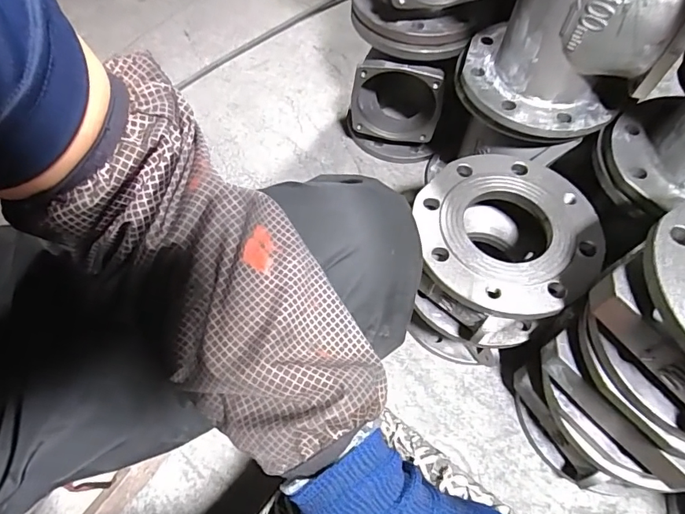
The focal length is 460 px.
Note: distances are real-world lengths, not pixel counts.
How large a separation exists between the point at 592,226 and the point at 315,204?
37.6 centimetres

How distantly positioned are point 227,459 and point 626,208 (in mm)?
595

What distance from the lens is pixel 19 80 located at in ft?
0.509

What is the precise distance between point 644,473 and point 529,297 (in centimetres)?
22.7

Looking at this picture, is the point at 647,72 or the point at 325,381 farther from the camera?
the point at 647,72

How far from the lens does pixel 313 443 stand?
218 mm

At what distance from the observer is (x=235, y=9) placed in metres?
1.047

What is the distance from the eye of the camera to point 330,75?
0.981 metres

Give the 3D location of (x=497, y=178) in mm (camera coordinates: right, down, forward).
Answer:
(186, -94, 557)

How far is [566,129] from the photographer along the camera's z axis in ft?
1.842

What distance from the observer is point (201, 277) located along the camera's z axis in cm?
23.1

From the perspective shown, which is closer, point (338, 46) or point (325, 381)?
point (325, 381)

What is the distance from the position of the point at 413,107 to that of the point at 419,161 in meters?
0.134

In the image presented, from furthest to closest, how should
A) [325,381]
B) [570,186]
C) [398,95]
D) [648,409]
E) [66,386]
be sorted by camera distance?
[398,95]
[570,186]
[648,409]
[66,386]
[325,381]

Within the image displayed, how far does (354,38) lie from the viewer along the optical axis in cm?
103.4

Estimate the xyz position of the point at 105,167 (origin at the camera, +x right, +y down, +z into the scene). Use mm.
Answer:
(-106, -40, 202)

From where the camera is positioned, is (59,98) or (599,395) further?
(599,395)

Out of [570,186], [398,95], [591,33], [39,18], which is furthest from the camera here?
[398,95]

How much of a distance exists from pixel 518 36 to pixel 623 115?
0.160 meters

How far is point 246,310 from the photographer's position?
23.3 cm

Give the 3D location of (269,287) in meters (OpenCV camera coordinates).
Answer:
(-0.039, 0.016, 0.242)

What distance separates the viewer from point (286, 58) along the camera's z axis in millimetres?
991

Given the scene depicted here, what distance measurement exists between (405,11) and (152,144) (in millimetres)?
535
